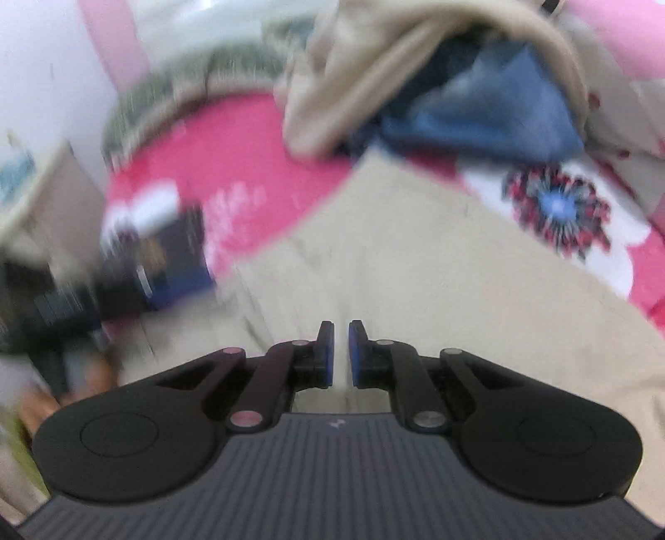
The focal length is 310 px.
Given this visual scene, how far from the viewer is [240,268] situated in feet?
0.804

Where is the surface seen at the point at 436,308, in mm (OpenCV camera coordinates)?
(61, 28, 185)

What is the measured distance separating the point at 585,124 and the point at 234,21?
0.782 meters

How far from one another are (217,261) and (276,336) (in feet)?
0.344

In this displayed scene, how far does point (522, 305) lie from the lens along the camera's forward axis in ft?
0.571

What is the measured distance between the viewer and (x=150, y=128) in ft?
1.399

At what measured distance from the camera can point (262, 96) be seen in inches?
18.22

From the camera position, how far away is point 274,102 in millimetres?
443

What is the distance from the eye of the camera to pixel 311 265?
0.723 feet

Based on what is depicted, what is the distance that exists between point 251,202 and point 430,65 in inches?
8.47

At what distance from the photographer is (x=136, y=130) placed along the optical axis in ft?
1.412

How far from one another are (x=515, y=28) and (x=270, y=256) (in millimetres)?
263

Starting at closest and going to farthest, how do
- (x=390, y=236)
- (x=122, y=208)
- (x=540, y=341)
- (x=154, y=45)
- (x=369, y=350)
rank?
(x=369, y=350), (x=540, y=341), (x=390, y=236), (x=122, y=208), (x=154, y=45)

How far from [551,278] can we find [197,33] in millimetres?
864

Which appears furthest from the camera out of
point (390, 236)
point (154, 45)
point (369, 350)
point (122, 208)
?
point (154, 45)

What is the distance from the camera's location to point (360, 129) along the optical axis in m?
0.276

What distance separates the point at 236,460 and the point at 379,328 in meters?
0.145

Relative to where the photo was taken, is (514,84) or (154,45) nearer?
(514,84)

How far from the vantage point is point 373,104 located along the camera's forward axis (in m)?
0.243

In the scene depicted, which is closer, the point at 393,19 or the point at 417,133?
the point at 393,19

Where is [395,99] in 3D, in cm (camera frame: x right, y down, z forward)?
(5.1, -14.6, 24.5)

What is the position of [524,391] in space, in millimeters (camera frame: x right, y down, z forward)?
(45, 31, 60)

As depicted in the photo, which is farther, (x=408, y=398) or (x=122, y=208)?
(x=122, y=208)
